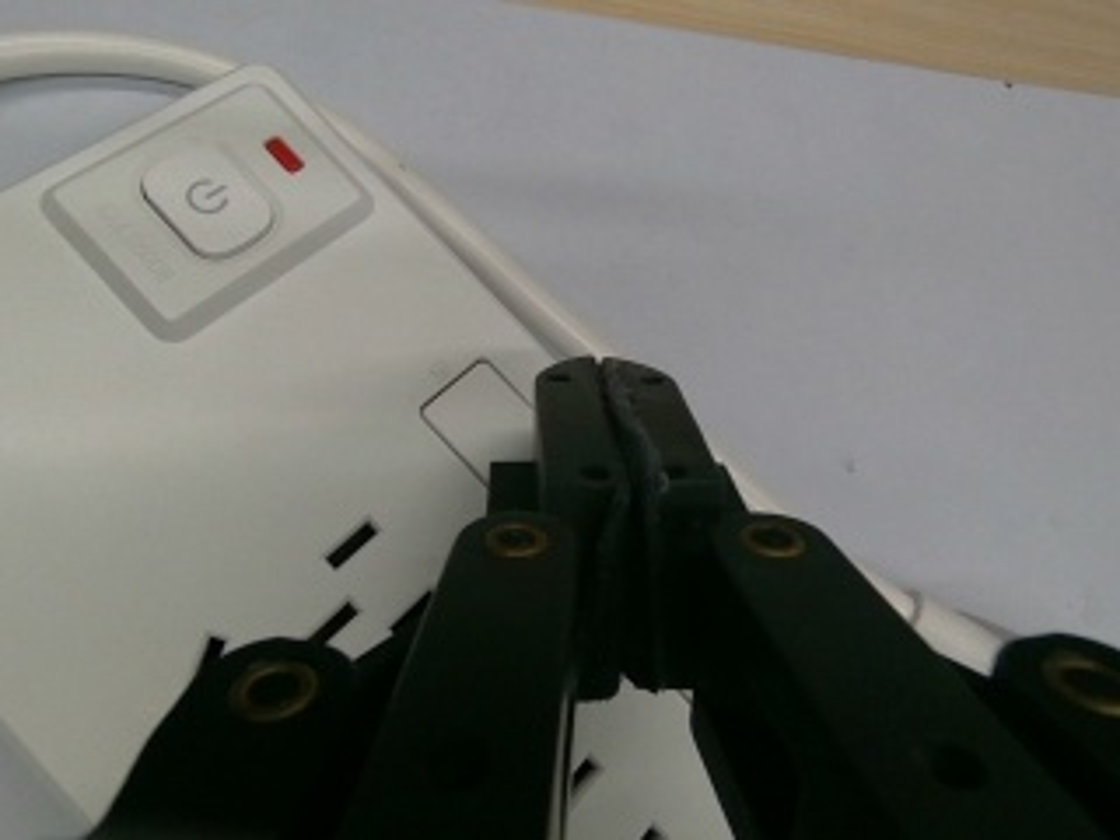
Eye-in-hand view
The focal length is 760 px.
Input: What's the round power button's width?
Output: Roughly 17 mm.
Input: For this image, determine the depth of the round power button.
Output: Roughly 110 mm.
